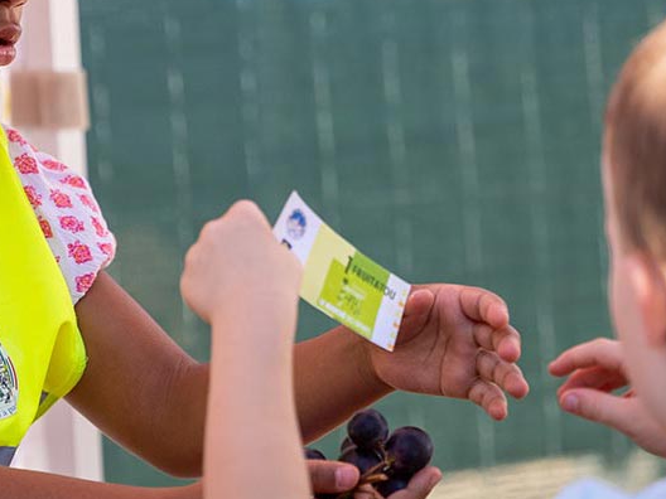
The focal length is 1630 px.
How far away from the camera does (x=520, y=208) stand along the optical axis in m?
5.67

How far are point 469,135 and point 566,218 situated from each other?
448 millimetres

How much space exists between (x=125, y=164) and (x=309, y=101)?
683 mm

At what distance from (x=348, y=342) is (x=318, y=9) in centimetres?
367

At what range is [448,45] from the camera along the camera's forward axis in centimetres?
563

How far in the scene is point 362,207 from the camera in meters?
5.54

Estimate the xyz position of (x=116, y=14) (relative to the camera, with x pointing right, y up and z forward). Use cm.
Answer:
(-71, 77, 529)

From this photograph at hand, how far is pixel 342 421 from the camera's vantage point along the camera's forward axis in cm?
198

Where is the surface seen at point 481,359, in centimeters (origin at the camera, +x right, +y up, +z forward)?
(16, -12, 181)

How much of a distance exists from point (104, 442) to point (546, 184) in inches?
69.4

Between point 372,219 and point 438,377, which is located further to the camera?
point 372,219

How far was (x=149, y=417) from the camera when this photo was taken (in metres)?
2.09

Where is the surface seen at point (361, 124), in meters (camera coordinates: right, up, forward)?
(0.10, 0.43, 5.56)

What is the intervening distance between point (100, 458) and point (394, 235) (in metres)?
2.23

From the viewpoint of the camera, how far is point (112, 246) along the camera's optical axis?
82.5 inches

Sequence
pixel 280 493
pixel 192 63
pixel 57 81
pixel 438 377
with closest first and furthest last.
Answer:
1. pixel 280 493
2. pixel 438 377
3. pixel 57 81
4. pixel 192 63

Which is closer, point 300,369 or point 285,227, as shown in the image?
point 285,227

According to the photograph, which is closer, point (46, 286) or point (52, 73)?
point (46, 286)

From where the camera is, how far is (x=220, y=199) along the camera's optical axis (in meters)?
5.37

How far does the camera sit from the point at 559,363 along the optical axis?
1546mm

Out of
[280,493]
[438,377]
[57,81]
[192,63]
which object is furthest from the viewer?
[192,63]

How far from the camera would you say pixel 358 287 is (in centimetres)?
143

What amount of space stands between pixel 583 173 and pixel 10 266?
405 centimetres
